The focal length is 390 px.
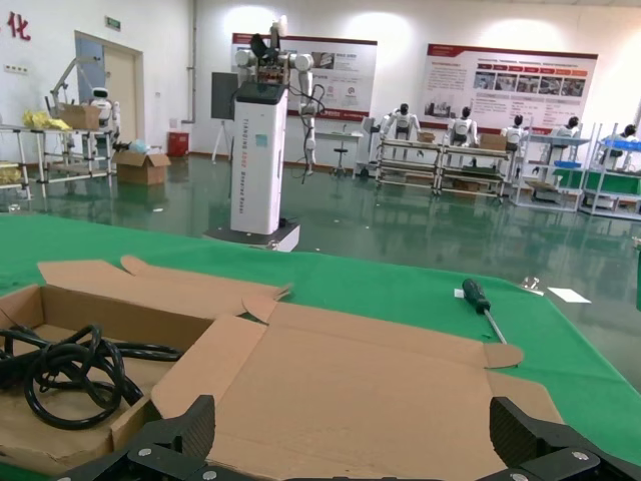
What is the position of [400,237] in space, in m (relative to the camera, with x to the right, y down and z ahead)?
(0.760, -0.048, 3.864)

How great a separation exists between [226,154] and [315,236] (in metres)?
3.92

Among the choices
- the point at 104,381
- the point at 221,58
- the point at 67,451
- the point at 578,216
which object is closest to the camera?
the point at 67,451

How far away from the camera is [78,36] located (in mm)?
5182

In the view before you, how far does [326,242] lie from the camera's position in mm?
3543

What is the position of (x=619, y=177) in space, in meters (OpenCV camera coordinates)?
(3.857, -0.845, 5.042)

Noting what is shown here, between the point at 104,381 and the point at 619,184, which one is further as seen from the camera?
the point at 619,184

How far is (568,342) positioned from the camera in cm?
57.3

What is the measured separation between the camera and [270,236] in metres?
2.61

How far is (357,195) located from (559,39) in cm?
388.2

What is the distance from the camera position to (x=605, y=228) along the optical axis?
4.93 meters

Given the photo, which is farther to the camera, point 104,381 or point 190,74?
point 190,74

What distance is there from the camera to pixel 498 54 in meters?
5.95

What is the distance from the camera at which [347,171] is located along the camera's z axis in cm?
670.2

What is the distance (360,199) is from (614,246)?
293.3cm

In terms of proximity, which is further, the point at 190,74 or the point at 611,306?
the point at 190,74

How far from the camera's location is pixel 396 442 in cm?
32.2

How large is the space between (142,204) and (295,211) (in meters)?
1.64

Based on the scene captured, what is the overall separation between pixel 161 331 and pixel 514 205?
6000 millimetres

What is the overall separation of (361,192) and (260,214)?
3.21 metres

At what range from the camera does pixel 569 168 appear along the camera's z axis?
5.39 metres

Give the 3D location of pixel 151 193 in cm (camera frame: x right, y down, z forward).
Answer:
(-203.3, -58.2, 464.9)

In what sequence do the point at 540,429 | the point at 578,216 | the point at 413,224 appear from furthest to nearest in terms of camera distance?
the point at 578,216
the point at 413,224
the point at 540,429
